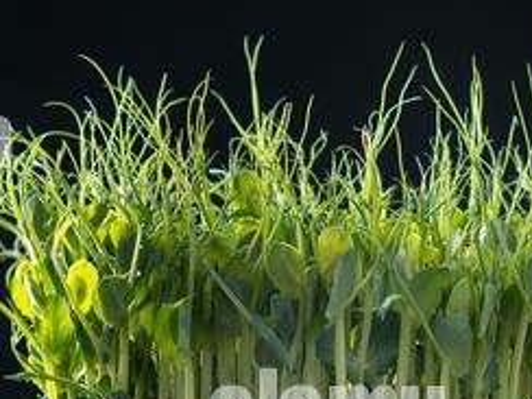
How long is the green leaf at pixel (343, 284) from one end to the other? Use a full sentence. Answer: At its longest, the green leaf at pixel (343, 284) measures roughly 1.9 cm.
